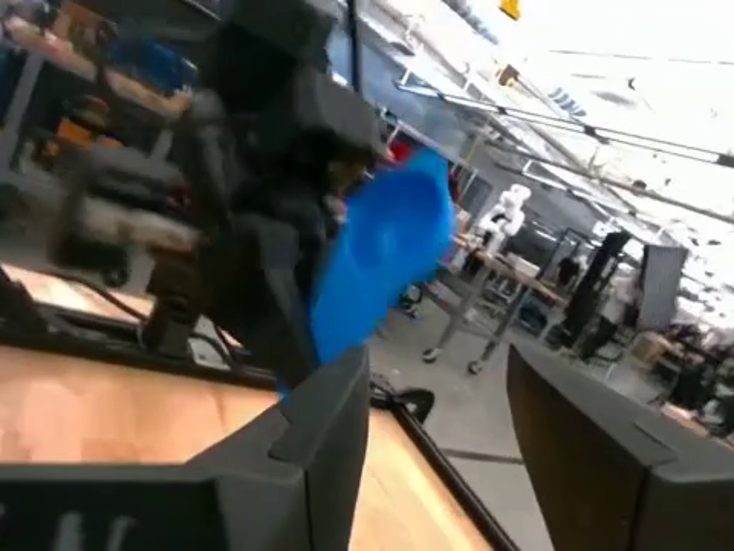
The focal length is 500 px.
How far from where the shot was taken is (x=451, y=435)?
2725 mm

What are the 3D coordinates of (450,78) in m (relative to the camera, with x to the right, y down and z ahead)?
(0.844, -1.979, 4.936)

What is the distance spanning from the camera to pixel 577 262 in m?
5.137

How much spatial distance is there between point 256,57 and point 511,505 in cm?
252.1

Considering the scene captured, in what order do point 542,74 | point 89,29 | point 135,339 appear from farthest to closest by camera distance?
point 542,74 > point 89,29 > point 135,339

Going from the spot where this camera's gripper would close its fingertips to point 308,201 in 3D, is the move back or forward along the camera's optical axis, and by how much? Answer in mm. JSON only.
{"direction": "forward", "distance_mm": 127}

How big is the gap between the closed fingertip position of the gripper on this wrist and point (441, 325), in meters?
4.659

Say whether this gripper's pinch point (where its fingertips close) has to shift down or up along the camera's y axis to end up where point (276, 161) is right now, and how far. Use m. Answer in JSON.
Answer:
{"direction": "up", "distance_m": 0.072}

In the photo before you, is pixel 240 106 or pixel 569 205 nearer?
pixel 240 106

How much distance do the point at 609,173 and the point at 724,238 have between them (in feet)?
4.026

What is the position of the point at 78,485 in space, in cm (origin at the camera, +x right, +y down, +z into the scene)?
(-2.0, 1.5, 3.6)

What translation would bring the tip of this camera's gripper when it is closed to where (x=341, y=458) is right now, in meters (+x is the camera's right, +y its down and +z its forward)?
(-0.019, 0.009, -0.033)

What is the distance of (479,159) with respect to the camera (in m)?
5.229

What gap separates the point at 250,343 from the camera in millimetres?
209

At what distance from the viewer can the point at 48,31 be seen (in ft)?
7.600

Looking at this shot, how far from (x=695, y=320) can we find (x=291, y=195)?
5311 millimetres

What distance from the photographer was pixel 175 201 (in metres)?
0.213

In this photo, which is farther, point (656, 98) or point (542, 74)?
point (542, 74)

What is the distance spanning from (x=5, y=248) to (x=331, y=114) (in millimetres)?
2637

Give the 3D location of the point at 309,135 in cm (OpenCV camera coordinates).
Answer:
(-2.5, -6.3, 22.3)

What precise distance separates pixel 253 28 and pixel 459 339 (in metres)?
4.336

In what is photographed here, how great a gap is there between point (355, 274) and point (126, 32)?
9.313ft

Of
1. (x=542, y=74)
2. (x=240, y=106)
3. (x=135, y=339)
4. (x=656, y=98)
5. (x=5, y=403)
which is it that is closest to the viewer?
(x=240, y=106)

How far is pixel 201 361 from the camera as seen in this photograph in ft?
1.981

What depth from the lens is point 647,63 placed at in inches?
152.79

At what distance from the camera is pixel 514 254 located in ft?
13.677

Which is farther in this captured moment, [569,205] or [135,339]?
[569,205]
